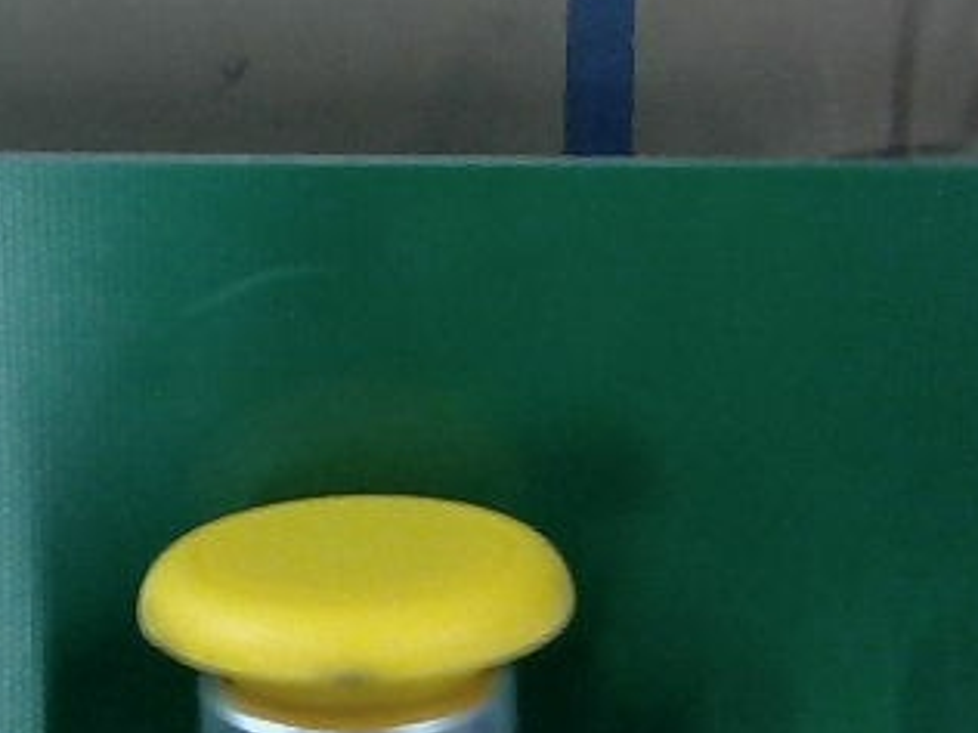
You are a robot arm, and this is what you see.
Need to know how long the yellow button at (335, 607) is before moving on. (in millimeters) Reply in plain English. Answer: The true length of the yellow button at (335, 607), not its pixel size, is 42 millimeters.
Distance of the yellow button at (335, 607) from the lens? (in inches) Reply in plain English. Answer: From where the picture was taken, the yellow button at (335, 607) is about 5.2 inches away.
